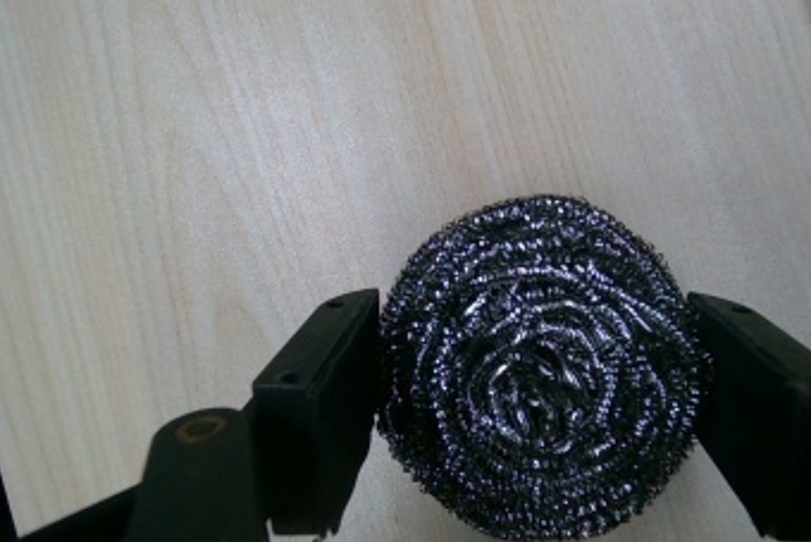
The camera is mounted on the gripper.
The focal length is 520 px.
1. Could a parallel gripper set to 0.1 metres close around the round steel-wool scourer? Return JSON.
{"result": true}
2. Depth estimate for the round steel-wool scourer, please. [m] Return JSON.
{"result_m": 0.076}
